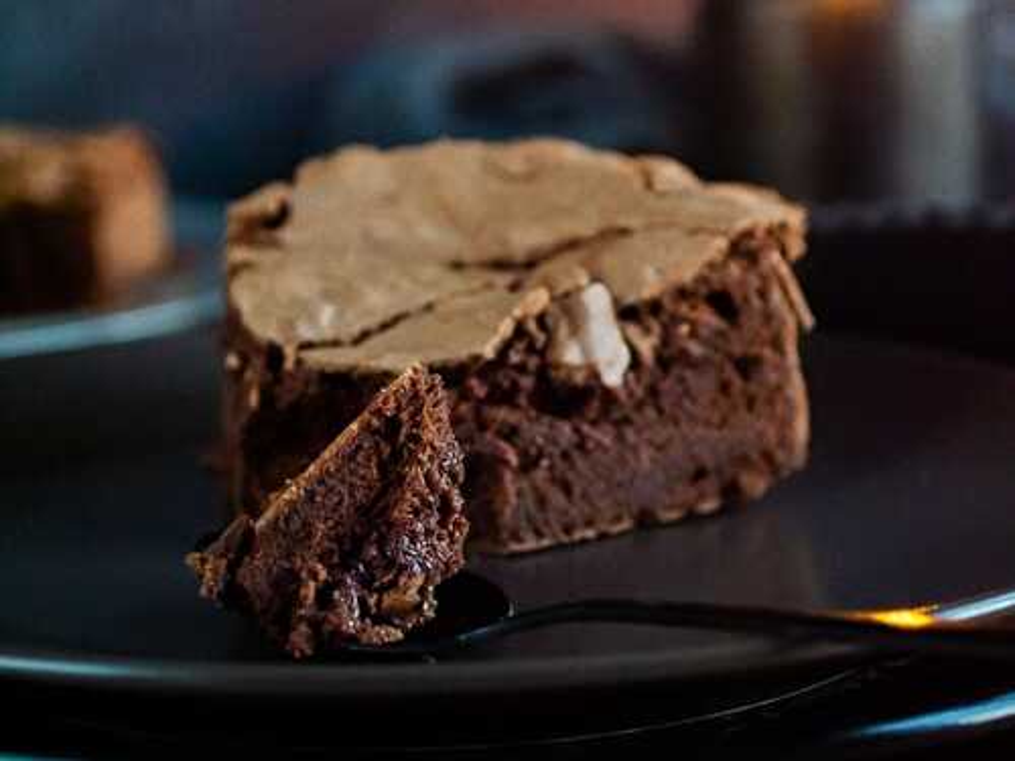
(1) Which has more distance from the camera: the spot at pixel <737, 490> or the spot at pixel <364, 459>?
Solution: The spot at pixel <737, 490>
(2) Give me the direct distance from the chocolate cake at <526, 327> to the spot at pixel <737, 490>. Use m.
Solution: 0.043 m
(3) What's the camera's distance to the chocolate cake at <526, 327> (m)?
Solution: 0.355 m
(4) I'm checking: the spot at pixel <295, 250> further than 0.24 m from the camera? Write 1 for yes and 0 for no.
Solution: 1
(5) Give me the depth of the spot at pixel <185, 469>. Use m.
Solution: 0.392 m
